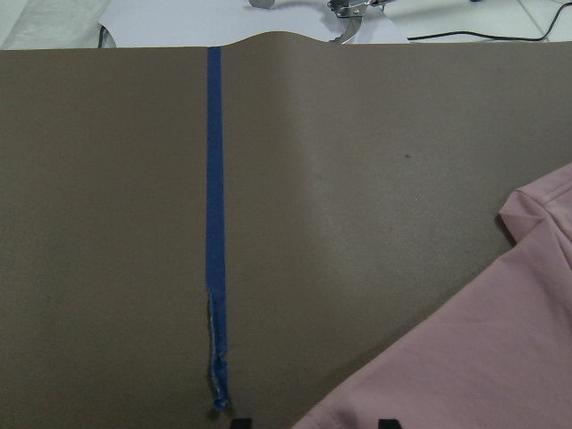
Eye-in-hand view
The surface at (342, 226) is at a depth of 23.2 centimeters.
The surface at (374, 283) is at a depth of 21.4 centimeters.
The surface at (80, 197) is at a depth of 23.5 centimeters.
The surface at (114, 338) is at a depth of 19.3 centimeters.
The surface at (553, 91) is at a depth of 30.5 centimeters.
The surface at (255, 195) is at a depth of 24.1 centimeters.
